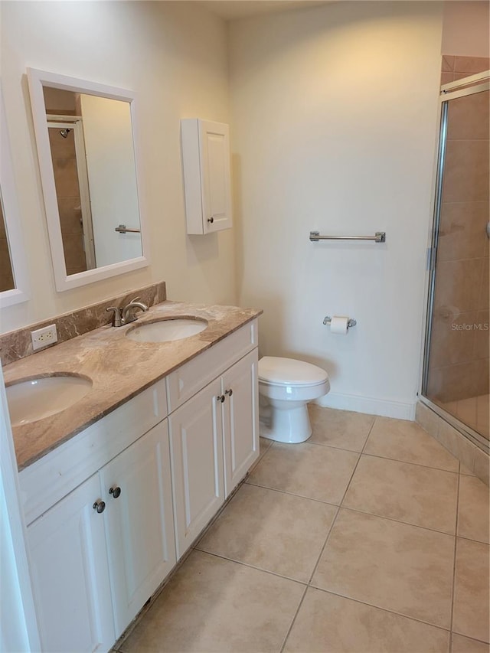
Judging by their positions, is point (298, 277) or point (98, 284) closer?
point (98, 284)

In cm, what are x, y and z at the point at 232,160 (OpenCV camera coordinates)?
(-8, -108, 324)

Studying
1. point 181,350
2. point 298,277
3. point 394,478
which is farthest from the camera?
point 298,277

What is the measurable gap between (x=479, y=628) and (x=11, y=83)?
2.43m

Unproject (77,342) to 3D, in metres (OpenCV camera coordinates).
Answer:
(-0.66, 0.06, 1.95)

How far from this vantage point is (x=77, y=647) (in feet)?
4.52

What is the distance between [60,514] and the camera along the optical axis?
4.19ft

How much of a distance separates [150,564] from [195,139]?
2.01m

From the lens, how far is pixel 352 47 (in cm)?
277

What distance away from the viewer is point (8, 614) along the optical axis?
95 centimetres

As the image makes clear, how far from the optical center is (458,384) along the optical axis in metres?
3.07

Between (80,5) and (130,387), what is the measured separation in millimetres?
1497

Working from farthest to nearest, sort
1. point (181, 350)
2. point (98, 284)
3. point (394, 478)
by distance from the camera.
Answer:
point (394, 478) → point (98, 284) → point (181, 350)

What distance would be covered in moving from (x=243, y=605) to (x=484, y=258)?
228 centimetres

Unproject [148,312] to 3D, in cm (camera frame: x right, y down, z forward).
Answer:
(-46, -7, 237)

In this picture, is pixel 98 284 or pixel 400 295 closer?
pixel 98 284

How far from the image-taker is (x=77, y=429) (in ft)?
4.19

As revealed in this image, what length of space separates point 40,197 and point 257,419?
143 cm

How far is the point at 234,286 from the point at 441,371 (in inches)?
57.1

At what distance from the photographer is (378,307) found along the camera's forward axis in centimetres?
306

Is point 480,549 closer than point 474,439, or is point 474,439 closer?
point 480,549

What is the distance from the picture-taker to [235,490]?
97.2 inches

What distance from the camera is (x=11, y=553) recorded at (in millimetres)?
924
